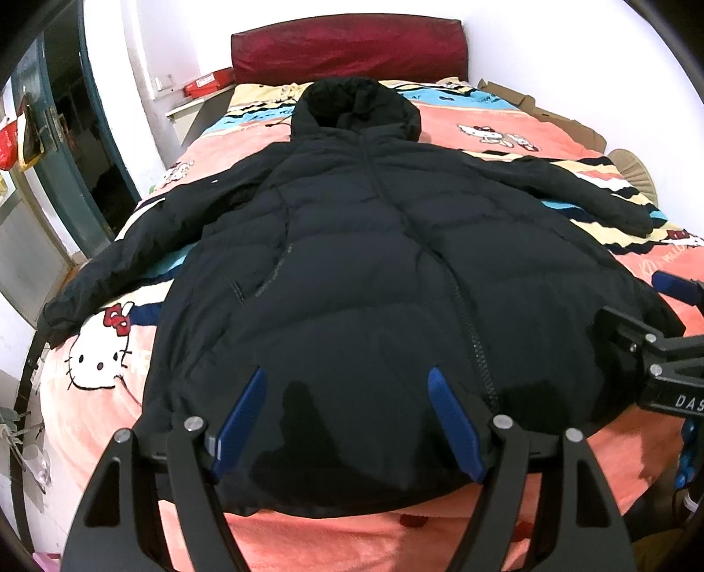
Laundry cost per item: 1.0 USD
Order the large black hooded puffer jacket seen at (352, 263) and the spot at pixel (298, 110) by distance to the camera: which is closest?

the large black hooded puffer jacket seen at (352, 263)

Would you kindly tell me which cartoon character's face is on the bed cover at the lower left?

Hello Kitty

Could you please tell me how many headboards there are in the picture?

One headboard

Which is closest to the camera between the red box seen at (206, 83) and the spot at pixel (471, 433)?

the spot at pixel (471, 433)

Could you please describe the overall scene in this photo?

A black puffer jacket is spread out on a bed with a colourful patterned cover. The bed has a dark red headboard and stands in a white-walled room with an open door on the left. Black gripper parts with blue pads are visible in the foreground.

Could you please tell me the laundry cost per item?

1.0 USD

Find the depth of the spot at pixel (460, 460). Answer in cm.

7.0 cm

